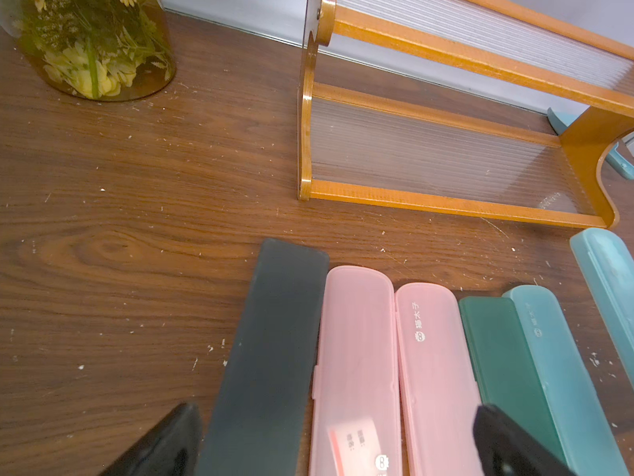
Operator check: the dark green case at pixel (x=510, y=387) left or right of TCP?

right

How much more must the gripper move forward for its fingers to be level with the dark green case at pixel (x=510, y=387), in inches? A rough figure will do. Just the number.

5

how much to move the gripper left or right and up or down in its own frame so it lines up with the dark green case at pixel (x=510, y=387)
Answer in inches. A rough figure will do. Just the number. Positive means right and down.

(6, 6)

